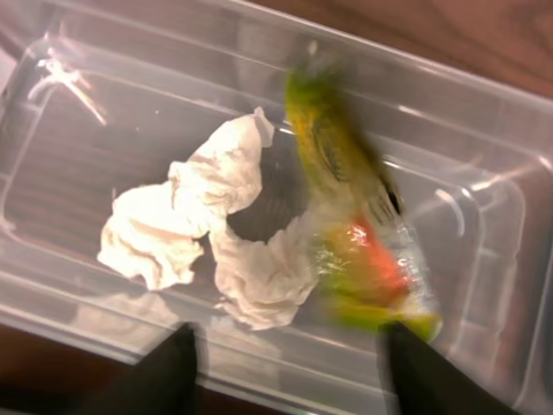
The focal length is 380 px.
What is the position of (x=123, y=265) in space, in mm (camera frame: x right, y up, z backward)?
(-83, -32, -206)

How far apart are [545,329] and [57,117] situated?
334mm

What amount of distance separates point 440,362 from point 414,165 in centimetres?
18.9

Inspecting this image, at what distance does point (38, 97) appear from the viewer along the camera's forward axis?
240 millimetres

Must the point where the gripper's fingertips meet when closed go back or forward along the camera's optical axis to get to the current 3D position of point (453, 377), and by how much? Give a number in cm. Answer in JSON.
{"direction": "back", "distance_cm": 3.2}

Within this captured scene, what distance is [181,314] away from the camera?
0.22 metres

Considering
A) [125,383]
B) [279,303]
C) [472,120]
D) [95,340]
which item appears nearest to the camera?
[125,383]

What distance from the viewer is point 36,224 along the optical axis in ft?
0.76

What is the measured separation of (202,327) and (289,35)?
16.6 cm

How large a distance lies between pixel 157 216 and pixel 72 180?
7.8 centimetres

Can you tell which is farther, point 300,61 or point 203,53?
point 203,53

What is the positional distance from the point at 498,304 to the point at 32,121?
1.025 feet

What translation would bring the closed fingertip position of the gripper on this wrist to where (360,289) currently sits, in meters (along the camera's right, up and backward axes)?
(0.041, -0.009, -0.098)

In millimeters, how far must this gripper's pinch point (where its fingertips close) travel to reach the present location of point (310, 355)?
139

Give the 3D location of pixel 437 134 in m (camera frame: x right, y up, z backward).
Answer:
(0.082, 0.037, -0.188)

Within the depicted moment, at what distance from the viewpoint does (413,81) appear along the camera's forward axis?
15.9 centimetres

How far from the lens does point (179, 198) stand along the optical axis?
0.20 meters

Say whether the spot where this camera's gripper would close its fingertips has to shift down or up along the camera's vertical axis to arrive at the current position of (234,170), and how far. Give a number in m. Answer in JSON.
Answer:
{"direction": "up", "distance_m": 0.054}

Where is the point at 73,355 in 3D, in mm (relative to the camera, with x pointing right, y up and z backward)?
(-119, -87, -221)

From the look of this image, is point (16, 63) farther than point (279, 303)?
Yes

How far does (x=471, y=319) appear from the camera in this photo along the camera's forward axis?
0.737ft

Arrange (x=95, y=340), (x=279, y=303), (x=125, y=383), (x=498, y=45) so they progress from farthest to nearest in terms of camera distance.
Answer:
1. (x=498, y=45)
2. (x=95, y=340)
3. (x=279, y=303)
4. (x=125, y=383)

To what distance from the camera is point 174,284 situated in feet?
0.73

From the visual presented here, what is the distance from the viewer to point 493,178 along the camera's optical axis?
0.24m

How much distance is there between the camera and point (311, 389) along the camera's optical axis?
0.22 metres

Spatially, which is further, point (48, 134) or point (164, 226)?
point (48, 134)

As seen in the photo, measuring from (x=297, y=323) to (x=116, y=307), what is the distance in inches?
4.26
